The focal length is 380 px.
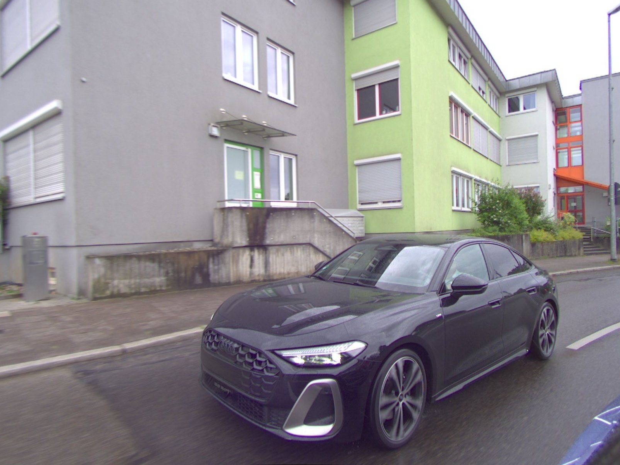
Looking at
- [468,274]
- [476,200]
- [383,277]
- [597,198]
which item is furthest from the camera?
[597,198]

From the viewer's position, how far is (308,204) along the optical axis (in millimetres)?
12928

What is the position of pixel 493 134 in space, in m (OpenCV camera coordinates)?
(11.50, -5.91, 24.36)

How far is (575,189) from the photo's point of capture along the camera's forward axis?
97.1 ft

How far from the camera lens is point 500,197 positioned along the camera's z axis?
56.2 ft

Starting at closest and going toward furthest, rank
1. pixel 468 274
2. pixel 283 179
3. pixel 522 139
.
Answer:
pixel 468 274 → pixel 283 179 → pixel 522 139

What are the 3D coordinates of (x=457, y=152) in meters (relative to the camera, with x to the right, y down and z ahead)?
(6.69, -3.49, 17.68)

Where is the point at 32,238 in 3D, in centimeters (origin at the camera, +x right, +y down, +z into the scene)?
(-507, 11, 688)

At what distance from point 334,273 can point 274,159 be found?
9624 millimetres

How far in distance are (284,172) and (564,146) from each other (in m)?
27.3

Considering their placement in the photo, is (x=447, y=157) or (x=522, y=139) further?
(x=522, y=139)

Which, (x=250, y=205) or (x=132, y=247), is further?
(x=250, y=205)

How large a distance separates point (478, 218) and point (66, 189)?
19.0 meters

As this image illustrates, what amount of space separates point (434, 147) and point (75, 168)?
1248 centimetres

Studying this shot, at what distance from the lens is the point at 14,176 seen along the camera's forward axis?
9.18m

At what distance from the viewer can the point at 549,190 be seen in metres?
24.9

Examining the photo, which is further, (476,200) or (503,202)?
(476,200)

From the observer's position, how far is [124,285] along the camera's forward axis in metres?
7.40

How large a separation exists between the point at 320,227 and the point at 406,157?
494 cm

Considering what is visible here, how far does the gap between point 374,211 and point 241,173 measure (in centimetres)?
580

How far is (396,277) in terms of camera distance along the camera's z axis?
482cm

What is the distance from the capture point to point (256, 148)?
36.3ft

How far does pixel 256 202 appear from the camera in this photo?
11.0m
